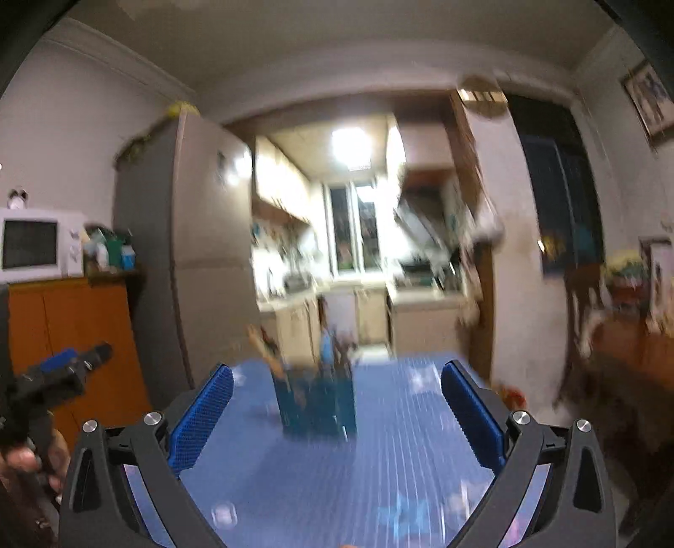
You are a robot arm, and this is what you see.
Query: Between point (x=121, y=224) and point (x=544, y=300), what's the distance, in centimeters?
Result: 238.3 cm
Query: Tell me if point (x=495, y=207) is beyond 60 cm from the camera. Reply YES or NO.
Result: YES
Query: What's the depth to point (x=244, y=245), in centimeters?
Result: 129.5 cm
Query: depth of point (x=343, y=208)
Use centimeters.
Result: 363.9 cm
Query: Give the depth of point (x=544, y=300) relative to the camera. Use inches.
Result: 46.9 in
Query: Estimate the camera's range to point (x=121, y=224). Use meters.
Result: 0.949 m
